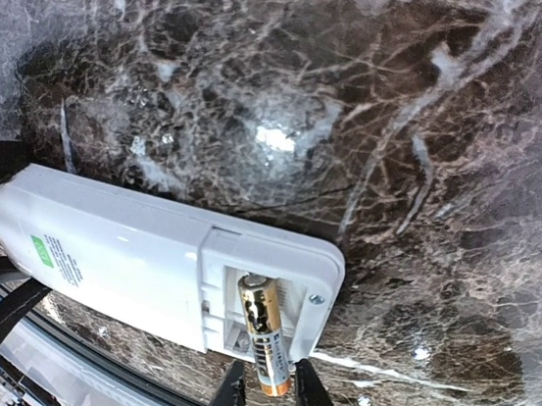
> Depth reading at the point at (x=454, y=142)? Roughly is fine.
Its depth is about 62mm.
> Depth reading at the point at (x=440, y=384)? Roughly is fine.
Its depth is about 111mm.
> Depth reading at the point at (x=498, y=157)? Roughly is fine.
Its depth is about 61mm.
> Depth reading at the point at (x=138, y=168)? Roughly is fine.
Its depth is about 92mm.
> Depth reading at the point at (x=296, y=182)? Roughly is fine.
Its depth is about 80mm.
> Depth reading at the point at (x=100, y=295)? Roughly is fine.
Its depth is about 106mm.
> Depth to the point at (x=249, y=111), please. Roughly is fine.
Somewhere near 73mm.
